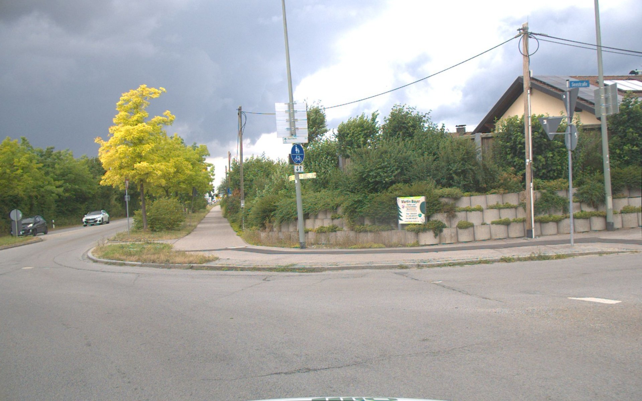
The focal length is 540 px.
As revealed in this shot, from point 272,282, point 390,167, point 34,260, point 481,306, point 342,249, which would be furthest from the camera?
point 34,260

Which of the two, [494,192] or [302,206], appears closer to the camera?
[494,192]

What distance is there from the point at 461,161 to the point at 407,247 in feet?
9.93

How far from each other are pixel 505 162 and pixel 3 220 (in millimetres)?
42886

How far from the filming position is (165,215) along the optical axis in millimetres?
31857

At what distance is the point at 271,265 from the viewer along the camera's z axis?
12.8 meters

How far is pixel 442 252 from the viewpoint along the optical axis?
41.3 feet

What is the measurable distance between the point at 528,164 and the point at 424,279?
645cm

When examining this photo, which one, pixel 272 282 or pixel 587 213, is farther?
pixel 587 213

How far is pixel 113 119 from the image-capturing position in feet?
89.2

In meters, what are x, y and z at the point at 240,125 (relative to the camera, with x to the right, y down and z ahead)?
(-4.67, -3.71, 29.42)

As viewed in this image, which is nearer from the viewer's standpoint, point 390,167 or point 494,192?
point 494,192

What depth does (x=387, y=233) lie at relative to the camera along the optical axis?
15.7m

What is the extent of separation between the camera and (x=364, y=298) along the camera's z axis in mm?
8205

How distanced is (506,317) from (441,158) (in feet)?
32.1

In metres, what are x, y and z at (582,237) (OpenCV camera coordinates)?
(6.54, 0.97, 13.74)

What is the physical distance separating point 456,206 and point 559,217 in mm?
2874

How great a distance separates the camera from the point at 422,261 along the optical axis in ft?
38.8

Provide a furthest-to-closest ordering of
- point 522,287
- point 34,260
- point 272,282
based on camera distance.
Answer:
point 34,260 > point 272,282 > point 522,287

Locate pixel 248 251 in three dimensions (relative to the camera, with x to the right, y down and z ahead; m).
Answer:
(-2.33, 1.54, 16.22)

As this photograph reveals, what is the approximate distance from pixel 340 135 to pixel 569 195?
7586 millimetres

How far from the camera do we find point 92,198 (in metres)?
72.6

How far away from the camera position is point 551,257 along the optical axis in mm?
11398
